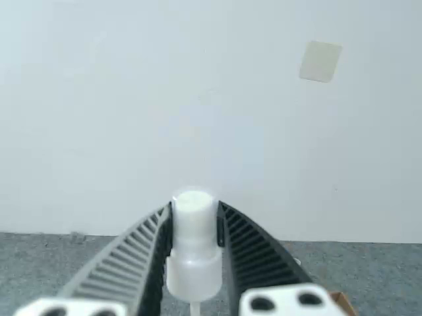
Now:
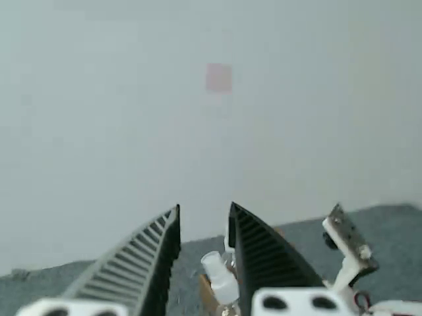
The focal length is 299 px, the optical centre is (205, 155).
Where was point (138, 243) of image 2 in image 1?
on the gripper
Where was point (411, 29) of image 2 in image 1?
out of view
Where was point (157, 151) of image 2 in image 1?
[226, 140]
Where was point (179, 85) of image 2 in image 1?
[265, 69]
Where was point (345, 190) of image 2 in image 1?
out of view
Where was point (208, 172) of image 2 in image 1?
[279, 170]
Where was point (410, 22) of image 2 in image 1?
out of view
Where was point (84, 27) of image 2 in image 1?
out of view
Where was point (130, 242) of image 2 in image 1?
on the gripper
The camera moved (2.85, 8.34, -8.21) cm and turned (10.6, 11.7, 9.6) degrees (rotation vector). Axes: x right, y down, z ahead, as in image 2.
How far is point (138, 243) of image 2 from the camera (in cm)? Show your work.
In image 1: it moves with the camera, so can't triangulate
Estimated depth ≈ 9.7 cm
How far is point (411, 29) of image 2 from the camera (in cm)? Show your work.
In image 1: out of view, so can't triangulate
Estimated depth ≈ 64.8 cm
